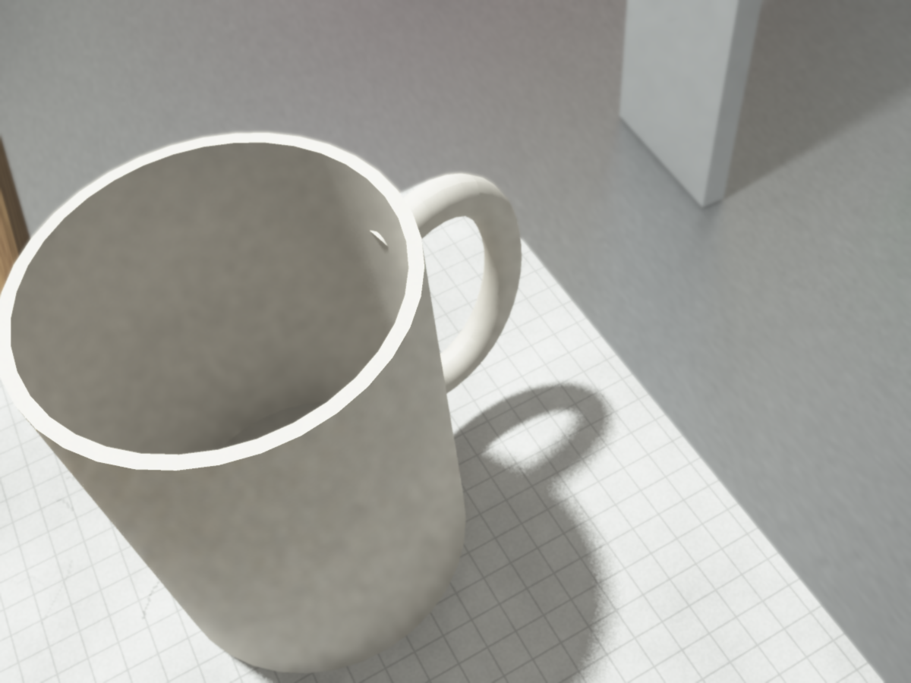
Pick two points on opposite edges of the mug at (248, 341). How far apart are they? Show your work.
Actual span: about 11.6 cm
Endpoints: (189, 617), (292, 136)
Span in the image = sqrt((292 - 189)^2 + (617 - 136)^2) = 492 px
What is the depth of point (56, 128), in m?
1.835
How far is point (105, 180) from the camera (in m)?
0.209
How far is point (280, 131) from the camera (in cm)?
177.9
